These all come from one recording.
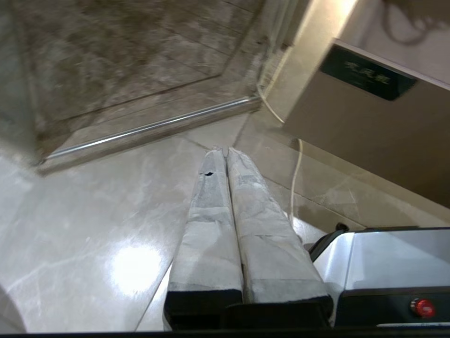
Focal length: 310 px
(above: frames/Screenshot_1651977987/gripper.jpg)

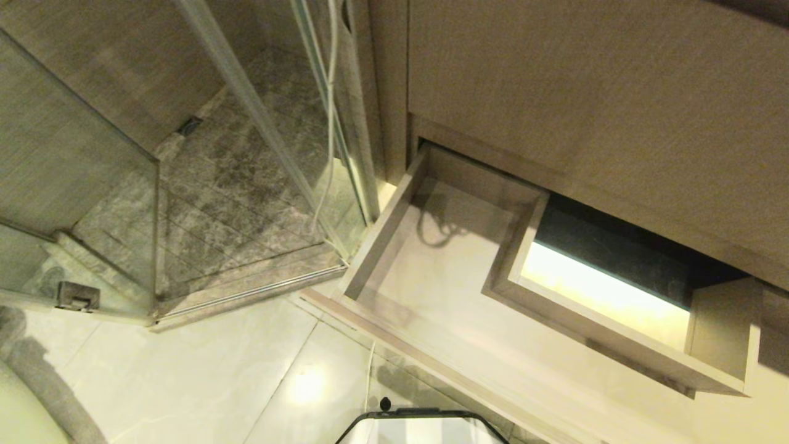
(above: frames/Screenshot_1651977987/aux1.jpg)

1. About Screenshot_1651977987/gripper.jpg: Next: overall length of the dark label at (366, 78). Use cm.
10cm
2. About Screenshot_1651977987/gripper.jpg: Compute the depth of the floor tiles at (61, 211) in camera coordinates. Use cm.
77cm
